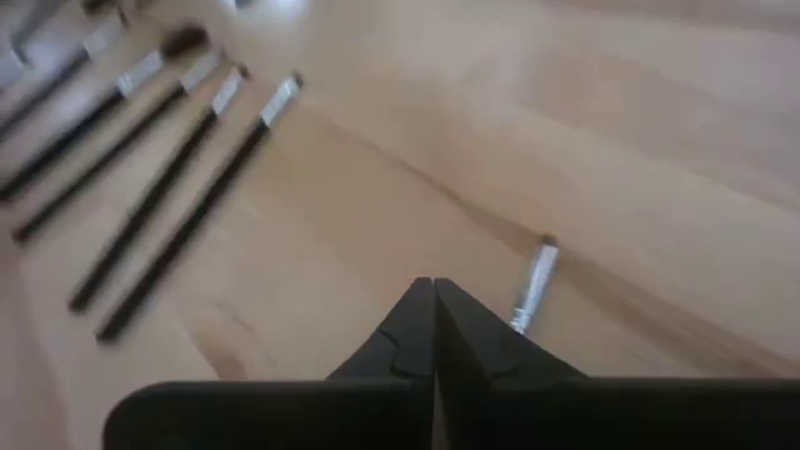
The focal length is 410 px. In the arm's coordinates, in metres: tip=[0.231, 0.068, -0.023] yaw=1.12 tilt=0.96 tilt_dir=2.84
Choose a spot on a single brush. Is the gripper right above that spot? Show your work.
Single brush: at (535, 290)
Going straight down, the gripper lands at: (436, 297)
Gap right in the image: about 0.026 m
Gap up in the image: about -0.001 m
Image right, in the arm's axes = (cos(yaw), sin(yaw)) = (cos(1.12), sin(1.12)) = (0.436, 0.900)
Image up, in the arm's axes = (-sin(yaw), cos(yaw)) = (-0.900, 0.436)
Move = gap right * image right + gap up * image up = 0.026 * (0.436, 0.900) + (-0.001) * (-0.900, 0.436) = (0.012, 0.023) m
New position = tip + move = (0.231, 0.068) + (0.012, 0.023) = (0.243, 0.091) m
Length of the move = sqrt(0.012^2 + 0.023^2) = 0.026 m
Lined up (within 0.02 m)? 0.026 >= 0.02, so no
